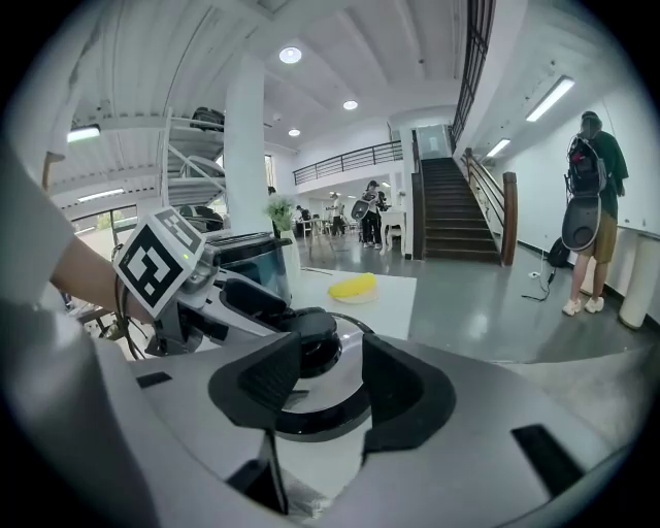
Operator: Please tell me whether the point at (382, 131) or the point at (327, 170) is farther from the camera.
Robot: point at (327, 170)
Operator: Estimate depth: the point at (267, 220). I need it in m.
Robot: 1.13
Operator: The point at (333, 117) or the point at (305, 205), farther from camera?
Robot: point at (305, 205)
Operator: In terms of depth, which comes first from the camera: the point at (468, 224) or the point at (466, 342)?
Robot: point at (466, 342)
